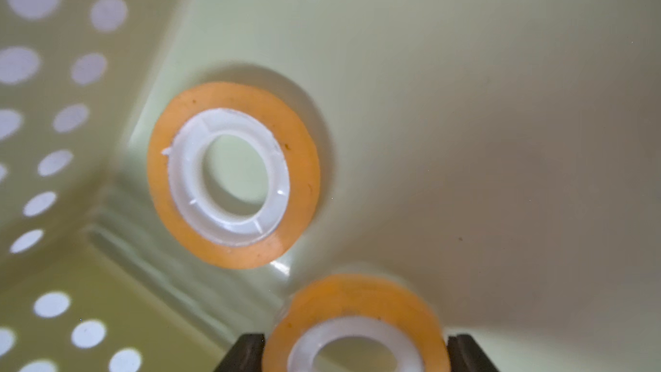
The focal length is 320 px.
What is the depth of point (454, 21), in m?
0.088
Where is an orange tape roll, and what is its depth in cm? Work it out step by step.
Pixel: (214, 110)
Edges: (233, 83), (233, 268)
Apparent span = 268 - 83 = 185 px
Actual span ~ 5.5 cm
Depth = focal length * actual span / apparent span = 320 * 5.5 / 185 = 9.5 cm
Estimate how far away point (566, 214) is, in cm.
9.7
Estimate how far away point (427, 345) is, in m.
0.087
